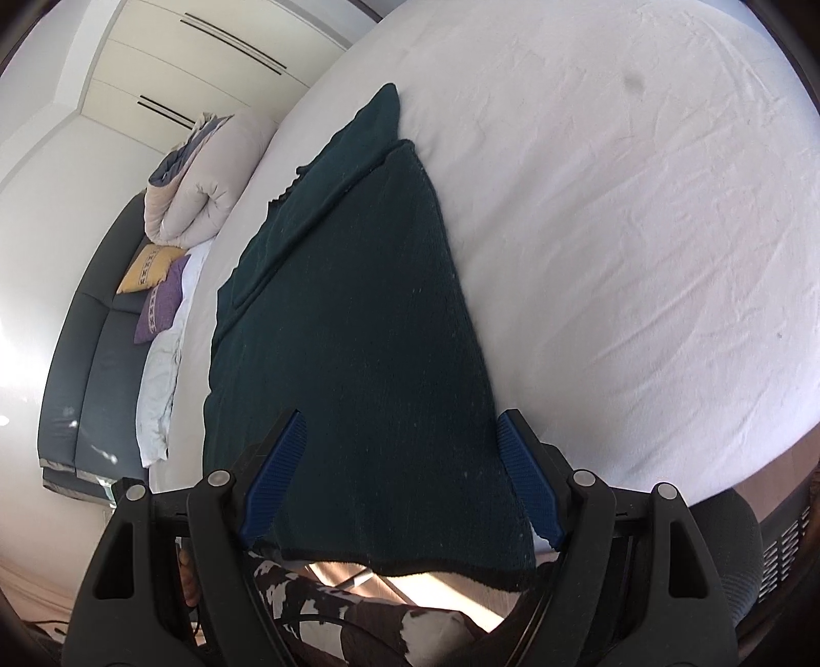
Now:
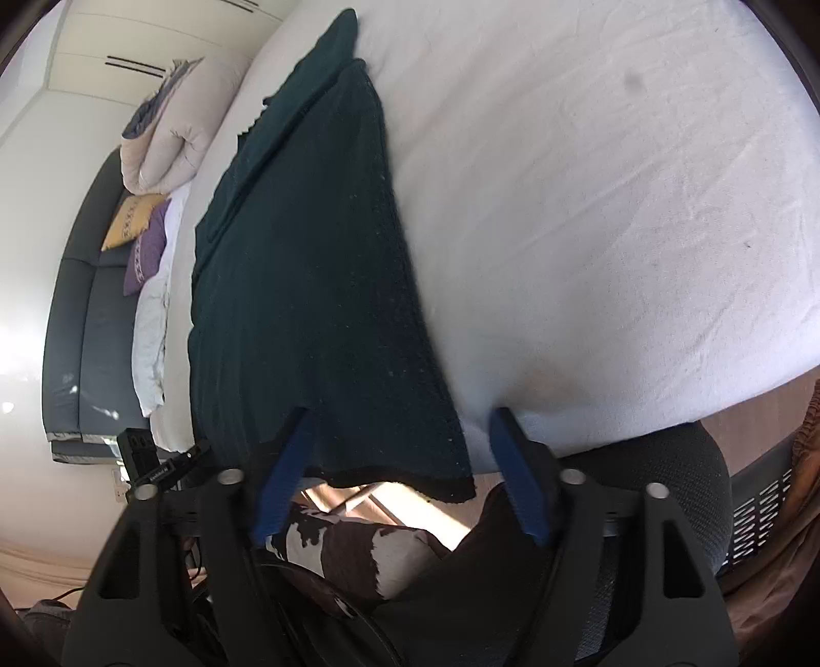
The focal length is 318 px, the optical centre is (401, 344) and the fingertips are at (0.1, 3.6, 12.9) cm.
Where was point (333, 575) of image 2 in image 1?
[354, 654]
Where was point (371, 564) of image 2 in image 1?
[399, 644]
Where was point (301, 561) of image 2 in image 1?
[317, 641]
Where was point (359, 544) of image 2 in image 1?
[385, 625]
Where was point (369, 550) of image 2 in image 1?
[398, 631]
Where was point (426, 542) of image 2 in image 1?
[462, 622]
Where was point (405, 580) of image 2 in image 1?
[438, 657]
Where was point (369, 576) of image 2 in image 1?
[396, 655]
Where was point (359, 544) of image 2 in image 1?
[386, 625]
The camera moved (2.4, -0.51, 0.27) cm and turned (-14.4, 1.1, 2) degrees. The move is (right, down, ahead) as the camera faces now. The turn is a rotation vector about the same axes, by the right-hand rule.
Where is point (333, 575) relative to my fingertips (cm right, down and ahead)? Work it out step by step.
Match in image 1: (354, 654)
Lens distortion: too large to triangulate
Depth ≈ 22.0 cm
Right of the camera ≈ -6.0 cm
Down from the camera ≈ 20.3 cm
Offset = (right, down, depth) - fingertips = (-6.0, 20.3, 22.0) - (0.1, 3.6, 12.9) = (-6.1, 16.7, 9.1) cm
Between the fingers? no
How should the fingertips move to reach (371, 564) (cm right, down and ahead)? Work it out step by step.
Match in image 1: (399, 644)
Lens distortion: too large to triangulate
Depth ≈ 19.8 cm
Right of the camera ≈ -2.3 cm
Down from the camera ≈ 16.7 cm
Offset = (right, down, depth) - fingertips = (-2.3, 16.7, 19.8) - (0.1, 3.6, 12.9) = (-2.4, 13.1, 6.9) cm
Between the fingers? no
